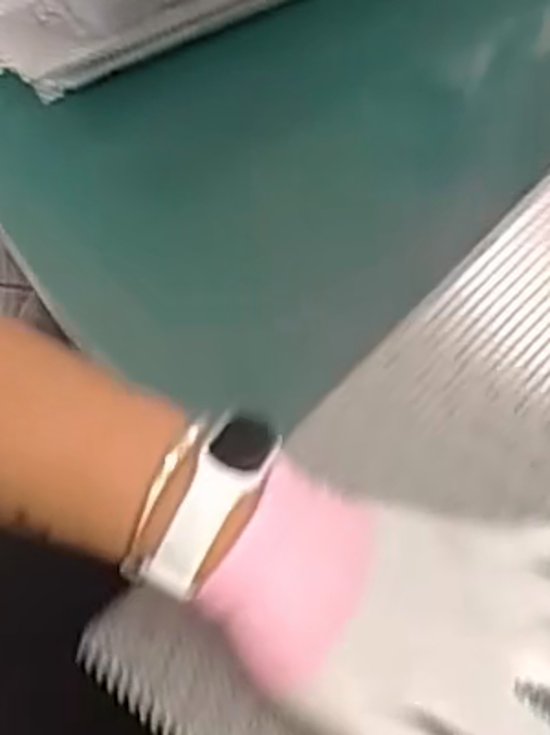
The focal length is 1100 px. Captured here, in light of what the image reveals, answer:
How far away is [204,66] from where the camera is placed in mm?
605

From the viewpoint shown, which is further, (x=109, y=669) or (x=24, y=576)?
(x=24, y=576)

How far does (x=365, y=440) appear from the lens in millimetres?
467

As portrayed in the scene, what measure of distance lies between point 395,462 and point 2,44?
26.9cm

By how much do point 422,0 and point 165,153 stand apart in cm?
17.4

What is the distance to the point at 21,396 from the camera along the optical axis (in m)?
0.376

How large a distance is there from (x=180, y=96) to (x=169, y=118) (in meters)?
0.017

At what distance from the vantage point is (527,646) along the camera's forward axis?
0.398 meters

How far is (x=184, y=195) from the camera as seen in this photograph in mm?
688

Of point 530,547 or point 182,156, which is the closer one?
point 530,547

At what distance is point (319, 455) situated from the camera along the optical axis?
0.463 metres

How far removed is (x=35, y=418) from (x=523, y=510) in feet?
0.644

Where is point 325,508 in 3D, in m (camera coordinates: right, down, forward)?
(0.019, 0.053, 0.411)

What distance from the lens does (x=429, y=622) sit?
39.2cm

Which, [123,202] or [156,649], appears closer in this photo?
[156,649]

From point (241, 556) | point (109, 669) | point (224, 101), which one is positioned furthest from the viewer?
point (224, 101)

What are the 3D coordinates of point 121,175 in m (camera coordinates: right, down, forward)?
(-0.089, -0.111, 0.661)

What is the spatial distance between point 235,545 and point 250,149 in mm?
346

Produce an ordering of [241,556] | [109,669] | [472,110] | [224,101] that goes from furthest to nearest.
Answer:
[472,110], [224,101], [109,669], [241,556]

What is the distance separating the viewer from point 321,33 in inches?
24.47

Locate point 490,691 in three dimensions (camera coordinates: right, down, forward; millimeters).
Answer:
(79, 120, 392)

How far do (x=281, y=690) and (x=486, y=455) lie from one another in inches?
5.61

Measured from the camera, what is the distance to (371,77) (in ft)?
2.245
